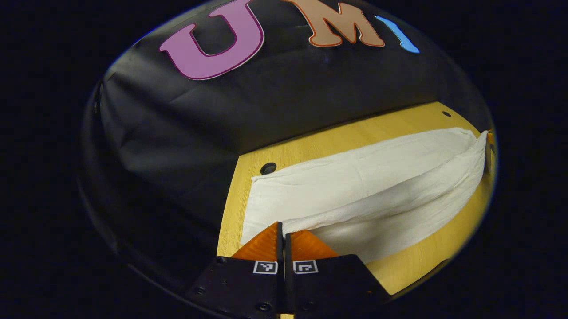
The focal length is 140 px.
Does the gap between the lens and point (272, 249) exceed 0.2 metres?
no

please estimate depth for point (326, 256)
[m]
0.073 metres

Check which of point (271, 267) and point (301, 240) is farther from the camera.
point (301, 240)

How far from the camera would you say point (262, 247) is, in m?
0.088 metres

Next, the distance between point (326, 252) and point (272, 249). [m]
0.040 metres

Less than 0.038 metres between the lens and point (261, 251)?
no

